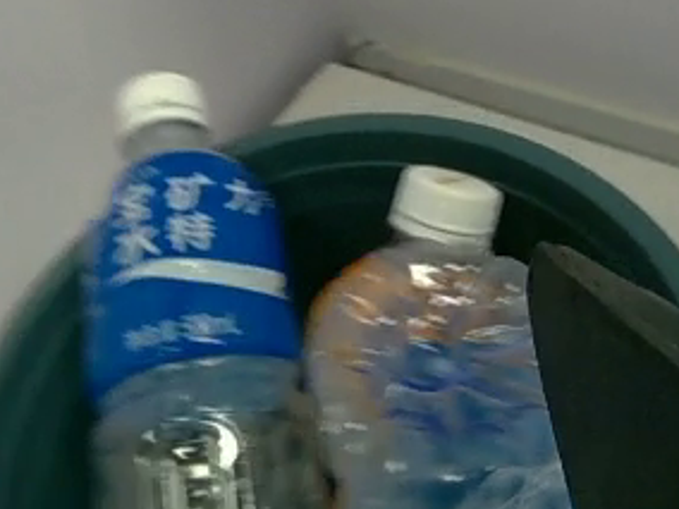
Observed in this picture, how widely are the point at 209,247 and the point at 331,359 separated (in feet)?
0.15

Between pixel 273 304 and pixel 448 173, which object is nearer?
pixel 273 304

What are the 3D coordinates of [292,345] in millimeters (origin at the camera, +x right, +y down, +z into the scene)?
(-13, 25, 267)

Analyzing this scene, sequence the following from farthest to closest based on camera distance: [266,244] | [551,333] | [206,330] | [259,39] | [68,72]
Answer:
[259,39] > [68,72] > [266,244] > [206,330] > [551,333]

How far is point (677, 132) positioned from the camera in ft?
2.02

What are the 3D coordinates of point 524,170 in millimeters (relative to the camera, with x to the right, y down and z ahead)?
(60, -28, 312)

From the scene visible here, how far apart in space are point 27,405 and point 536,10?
0.44m

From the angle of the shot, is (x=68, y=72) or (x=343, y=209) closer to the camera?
(x=343, y=209)

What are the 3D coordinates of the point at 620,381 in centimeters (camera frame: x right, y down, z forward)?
(3.2, 1.4, 11.3)

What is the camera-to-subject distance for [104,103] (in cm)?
57.7

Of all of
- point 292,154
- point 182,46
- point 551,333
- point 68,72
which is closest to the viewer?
point 551,333

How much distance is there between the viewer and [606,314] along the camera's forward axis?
0.12m

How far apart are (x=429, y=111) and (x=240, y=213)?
16.16 inches

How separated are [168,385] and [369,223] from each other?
13.4 cm

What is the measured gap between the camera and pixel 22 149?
54.2cm

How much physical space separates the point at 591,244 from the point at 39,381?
180 mm

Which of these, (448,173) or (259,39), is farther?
(259,39)

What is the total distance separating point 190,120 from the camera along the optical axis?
30.9 cm

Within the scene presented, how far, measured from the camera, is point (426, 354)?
0.26 m

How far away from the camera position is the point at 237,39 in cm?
64.9

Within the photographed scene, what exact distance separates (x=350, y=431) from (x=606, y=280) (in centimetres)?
13.9

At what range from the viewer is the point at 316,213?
1.179 feet

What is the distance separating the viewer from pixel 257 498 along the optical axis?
243mm
